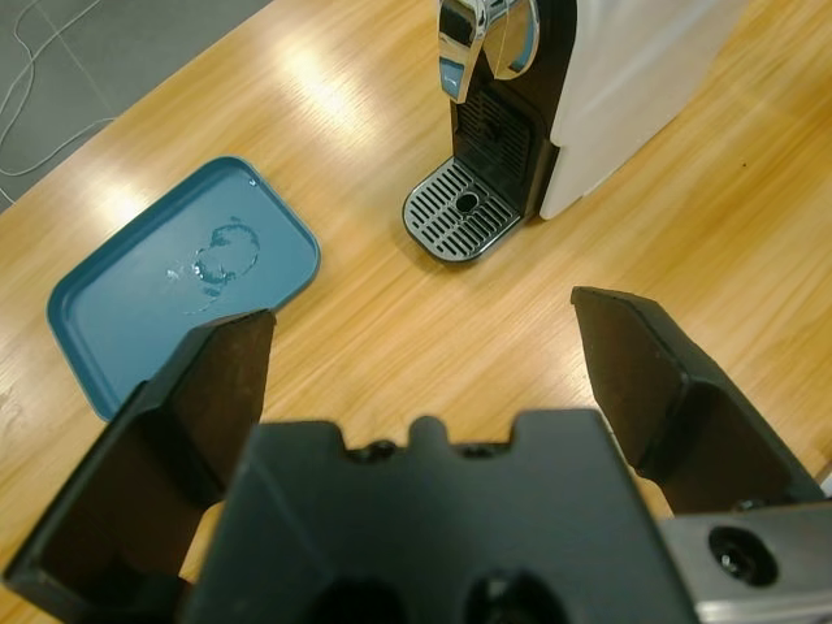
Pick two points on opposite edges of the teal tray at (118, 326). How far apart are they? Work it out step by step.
True size ~ 23.9 cm
Edge pixels: (71, 366), (284, 204)
Size in pixels = sqrt((284 - 71)**2 + (366 - 204)**2) = 268 px
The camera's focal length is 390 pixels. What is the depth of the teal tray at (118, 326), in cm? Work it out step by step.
Distance from the camera = focal length * true size / size in pixels = 390 * 23.9 / 268 = 34.8 cm
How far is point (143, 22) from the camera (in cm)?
151.9
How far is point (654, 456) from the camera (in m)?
0.08
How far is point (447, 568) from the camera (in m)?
0.04
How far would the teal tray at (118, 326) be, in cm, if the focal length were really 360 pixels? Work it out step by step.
Distance from the camera = focal length * true size / size in pixels = 360 * 23.9 / 268 = 32.1 cm
